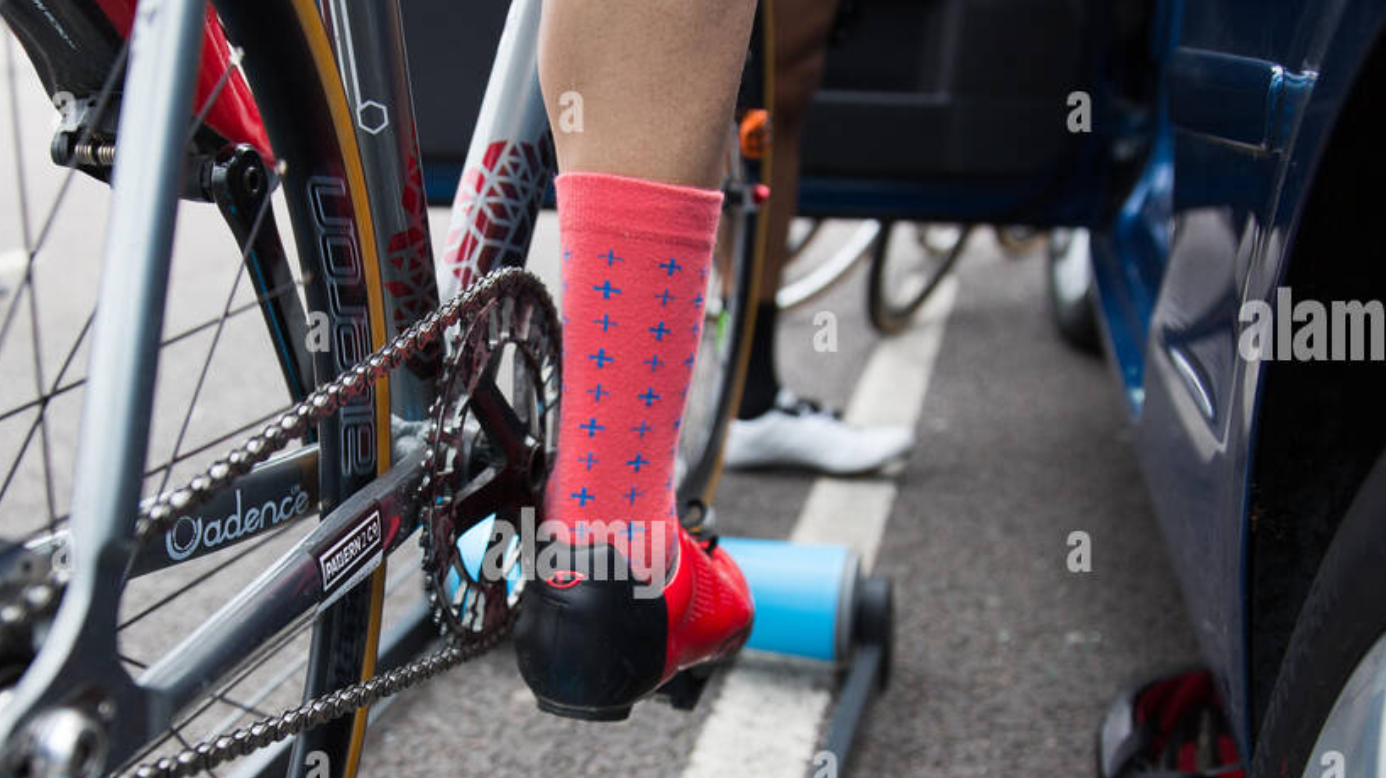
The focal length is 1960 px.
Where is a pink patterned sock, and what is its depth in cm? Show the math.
Pixel: (627, 357)
Endpoints: (637, 572), (640, 181)
Apparent size = √((640 − 637)² + (572 − 181)²) = 391 px
Actual size ≈ 18.2 cm
Distance = focal length × actual size ÷ apparent size = 1960 × 18.2 ÷ 391 = 91.2 cm
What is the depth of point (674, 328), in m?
0.91
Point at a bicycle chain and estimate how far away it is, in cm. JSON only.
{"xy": [171, 509], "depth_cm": 72.5}
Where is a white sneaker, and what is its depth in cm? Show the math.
Pixel: (813, 440)
Endpoints: (726, 437), (911, 445)
Apparent size = √((911 − 726)² + (445 − 437)²) = 185 px
Actual size ≈ 18.5 cm
Distance = focal length × actual size ÷ apparent size = 1960 × 18.5 ÷ 185 = 196.0 cm
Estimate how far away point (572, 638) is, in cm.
94.3
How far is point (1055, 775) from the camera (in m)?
1.36
